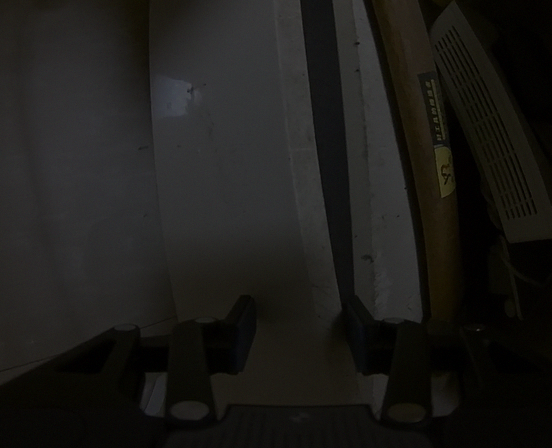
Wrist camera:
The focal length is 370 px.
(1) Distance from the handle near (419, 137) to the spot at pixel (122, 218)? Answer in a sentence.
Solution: The actual distance between the spot at pixel (122, 218) and the handle near (419, 137) is close to 22.2cm.
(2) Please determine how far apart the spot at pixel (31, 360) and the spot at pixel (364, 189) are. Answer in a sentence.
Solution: The real-world distance between the spot at pixel (31, 360) and the spot at pixel (364, 189) is approximately 26.3cm.
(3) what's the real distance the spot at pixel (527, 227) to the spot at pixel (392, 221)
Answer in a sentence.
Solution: The real-world distance between the spot at pixel (527, 227) and the spot at pixel (392, 221) is approximately 7.3cm.
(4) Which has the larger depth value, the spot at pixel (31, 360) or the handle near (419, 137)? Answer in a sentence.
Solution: In terms of distance to the camera, between the spot at pixel (31, 360) and the handle near (419, 137) the larger belongs to the spot at pixel (31, 360).
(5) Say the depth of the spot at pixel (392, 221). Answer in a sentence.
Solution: The distance between the lens and the spot at pixel (392, 221) is 16.6cm.
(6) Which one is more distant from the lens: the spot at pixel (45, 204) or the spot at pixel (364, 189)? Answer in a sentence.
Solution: Seen from the camera, of the spot at pixel (45, 204) and the spot at pixel (364, 189) the further one is the spot at pixel (45, 204).
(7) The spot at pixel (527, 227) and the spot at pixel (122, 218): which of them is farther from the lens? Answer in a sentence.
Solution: Ranking the spot at pixel (527, 227) and the spot at pixel (122, 218) by depth, the farther comes out as the spot at pixel (122, 218).
